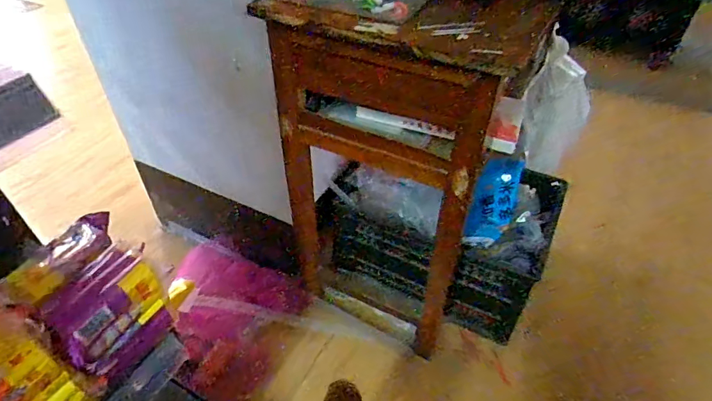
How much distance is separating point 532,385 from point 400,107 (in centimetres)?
67.9

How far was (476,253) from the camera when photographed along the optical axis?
3.125 feet

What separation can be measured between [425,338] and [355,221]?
1.099ft

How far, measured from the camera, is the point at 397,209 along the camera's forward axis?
102.3 cm

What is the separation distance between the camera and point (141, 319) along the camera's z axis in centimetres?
52.6

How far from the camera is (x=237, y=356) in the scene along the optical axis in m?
1.057

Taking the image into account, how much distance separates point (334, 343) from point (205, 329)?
31.8 centimetres

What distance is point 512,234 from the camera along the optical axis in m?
1.011

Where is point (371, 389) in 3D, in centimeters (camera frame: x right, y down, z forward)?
(3.8, 47.4, 109.4)

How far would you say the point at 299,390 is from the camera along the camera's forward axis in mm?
1069

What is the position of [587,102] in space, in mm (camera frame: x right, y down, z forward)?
(493, -208, 927)

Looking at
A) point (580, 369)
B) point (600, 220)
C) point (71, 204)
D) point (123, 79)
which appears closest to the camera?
point (600, 220)

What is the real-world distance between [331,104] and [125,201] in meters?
1.130

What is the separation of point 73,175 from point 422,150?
1.296 m

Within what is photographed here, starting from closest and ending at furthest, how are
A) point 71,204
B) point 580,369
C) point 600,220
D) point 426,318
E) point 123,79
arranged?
point 600,220
point 580,369
point 123,79
point 426,318
point 71,204

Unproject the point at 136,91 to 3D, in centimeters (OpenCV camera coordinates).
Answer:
(-49.1, -24.4, 97.4)

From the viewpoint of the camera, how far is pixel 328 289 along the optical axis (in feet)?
3.695

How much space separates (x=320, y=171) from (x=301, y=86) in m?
0.349

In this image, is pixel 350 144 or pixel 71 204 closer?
pixel 350 144

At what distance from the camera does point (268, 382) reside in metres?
1.060

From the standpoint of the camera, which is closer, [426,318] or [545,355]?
[545,355]

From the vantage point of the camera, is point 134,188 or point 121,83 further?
point 134,188

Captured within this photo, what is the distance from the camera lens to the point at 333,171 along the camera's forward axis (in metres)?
1.026
